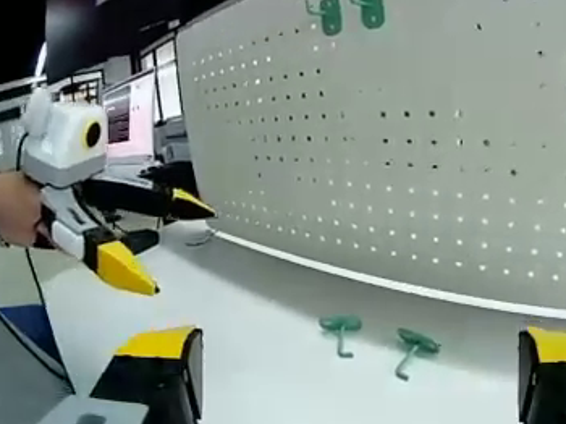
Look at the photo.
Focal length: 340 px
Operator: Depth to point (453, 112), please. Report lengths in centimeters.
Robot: 26.7
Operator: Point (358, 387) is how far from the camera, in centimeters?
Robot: 26.3
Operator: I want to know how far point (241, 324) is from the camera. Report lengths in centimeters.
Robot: 37.9
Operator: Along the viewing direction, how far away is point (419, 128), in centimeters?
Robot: 29.6
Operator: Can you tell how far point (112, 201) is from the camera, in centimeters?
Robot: 31.1
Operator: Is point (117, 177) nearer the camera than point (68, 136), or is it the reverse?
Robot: point (68, 136)
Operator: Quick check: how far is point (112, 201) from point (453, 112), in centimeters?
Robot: 33.5
